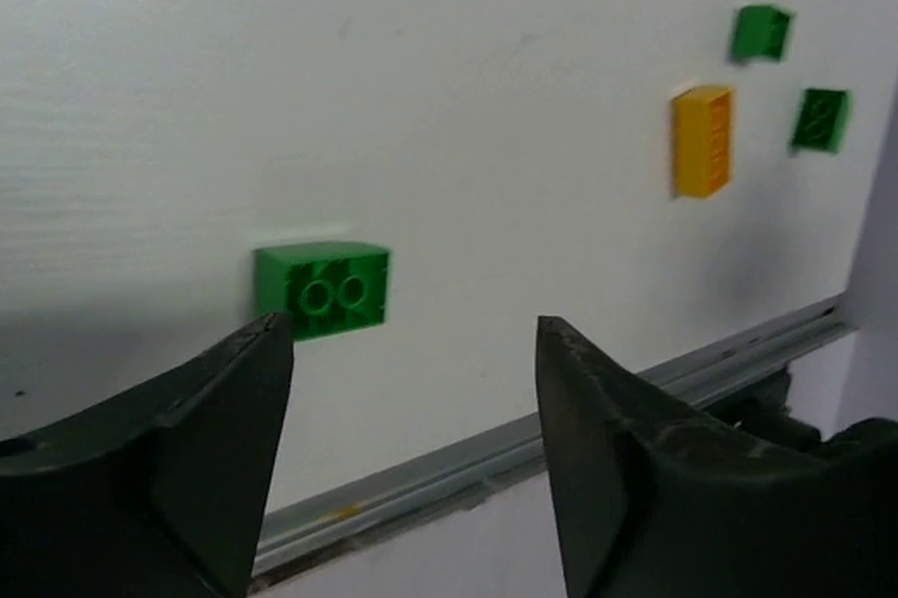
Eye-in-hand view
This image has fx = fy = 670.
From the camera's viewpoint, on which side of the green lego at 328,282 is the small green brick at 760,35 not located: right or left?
left

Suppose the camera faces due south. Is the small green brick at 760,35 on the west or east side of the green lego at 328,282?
west

